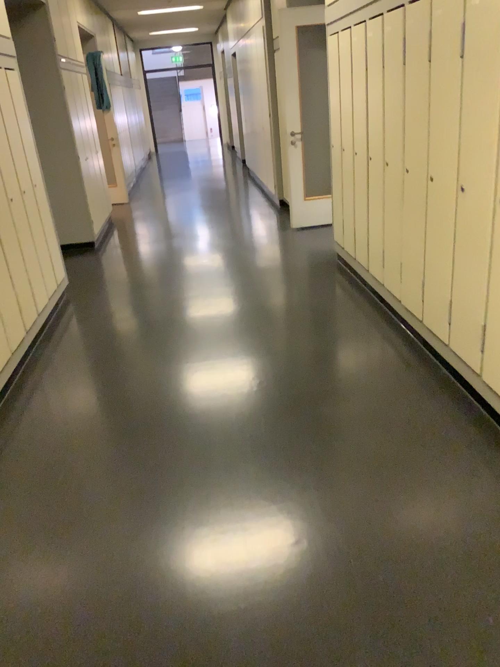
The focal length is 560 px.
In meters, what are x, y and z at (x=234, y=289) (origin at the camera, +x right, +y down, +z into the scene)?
(-0.11, -0.29, 4.40)

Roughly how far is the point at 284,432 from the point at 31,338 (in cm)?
197

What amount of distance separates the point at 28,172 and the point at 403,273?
2.58m

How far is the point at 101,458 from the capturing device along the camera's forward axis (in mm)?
2502

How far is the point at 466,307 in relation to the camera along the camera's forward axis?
249 cm

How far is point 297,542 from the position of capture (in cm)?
192

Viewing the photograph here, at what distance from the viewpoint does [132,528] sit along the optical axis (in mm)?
2062

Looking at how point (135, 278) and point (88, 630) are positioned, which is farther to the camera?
point (135, 278)

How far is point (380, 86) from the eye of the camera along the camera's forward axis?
3.18 meters

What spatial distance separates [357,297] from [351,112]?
130 cm

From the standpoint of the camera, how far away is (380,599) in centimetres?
169

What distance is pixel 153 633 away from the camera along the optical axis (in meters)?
1.65

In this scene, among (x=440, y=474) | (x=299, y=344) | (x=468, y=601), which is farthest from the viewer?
(x=299, y=344)

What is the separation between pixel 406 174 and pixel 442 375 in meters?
1.09

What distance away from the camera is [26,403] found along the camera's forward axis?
303 centimetres

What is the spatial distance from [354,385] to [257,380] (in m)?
0.52

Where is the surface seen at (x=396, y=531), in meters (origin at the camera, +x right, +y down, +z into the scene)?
(0.51, 0.71, 1.93)

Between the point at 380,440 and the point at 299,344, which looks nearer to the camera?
the point at 380,440

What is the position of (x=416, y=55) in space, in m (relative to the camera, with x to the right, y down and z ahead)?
(0.79, -1.28, 2.61)

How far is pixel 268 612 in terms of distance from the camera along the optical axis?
1.69 m

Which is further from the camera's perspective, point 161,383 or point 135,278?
point 135,278

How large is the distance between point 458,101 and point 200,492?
75.6 inches

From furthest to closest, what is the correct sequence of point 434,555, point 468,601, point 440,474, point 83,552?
point 440,474 > point 83,552 > point 434,555 > point 468,601
